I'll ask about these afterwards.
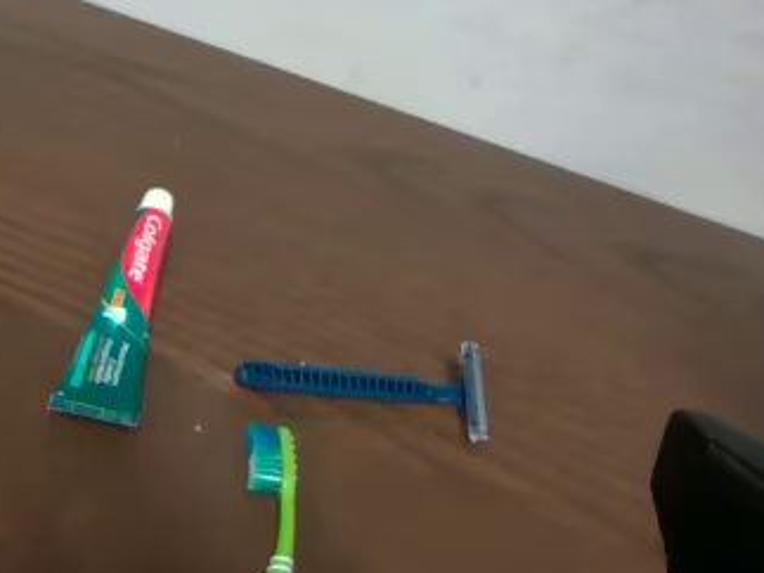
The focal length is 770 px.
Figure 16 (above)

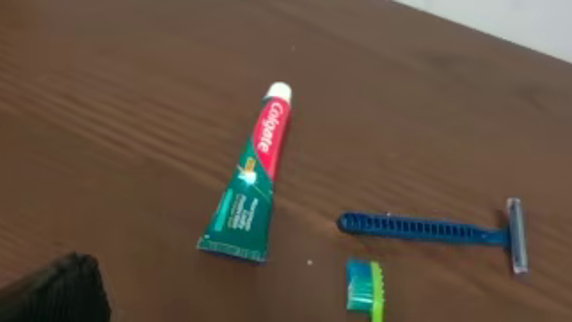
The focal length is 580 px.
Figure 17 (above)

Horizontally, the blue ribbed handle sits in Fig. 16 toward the left.
